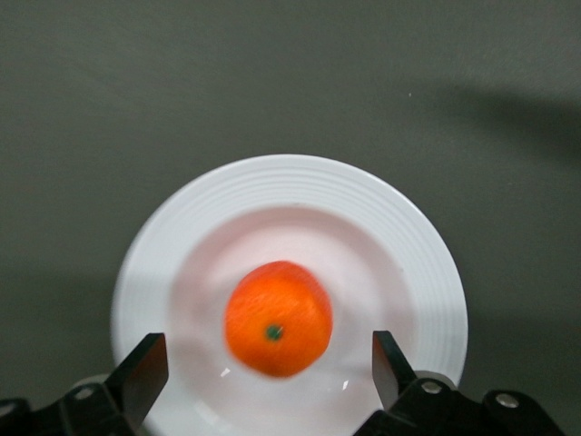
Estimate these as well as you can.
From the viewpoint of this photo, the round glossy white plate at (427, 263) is 22.0 cm away.
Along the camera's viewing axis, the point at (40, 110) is 24.6 cm out.
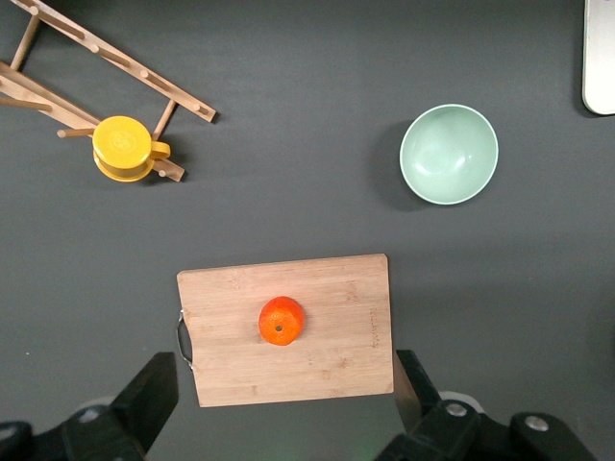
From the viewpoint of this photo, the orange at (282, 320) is 54.1 cm away.
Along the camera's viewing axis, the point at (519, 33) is 52.5 cm out.
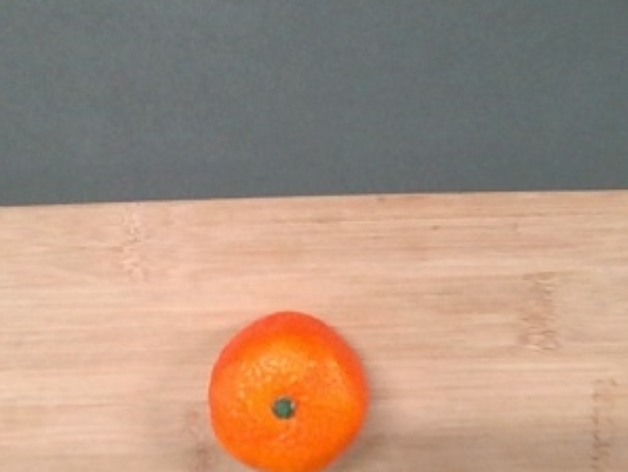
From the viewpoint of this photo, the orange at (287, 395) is 31.8 cm away.
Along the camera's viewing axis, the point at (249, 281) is 36.8 cm out.
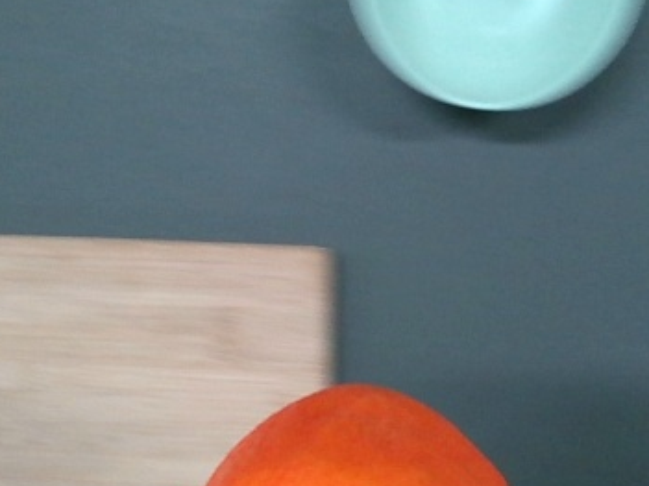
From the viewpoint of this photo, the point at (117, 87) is 43.1 cm away.
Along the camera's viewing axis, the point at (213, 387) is 42.6 cm out.
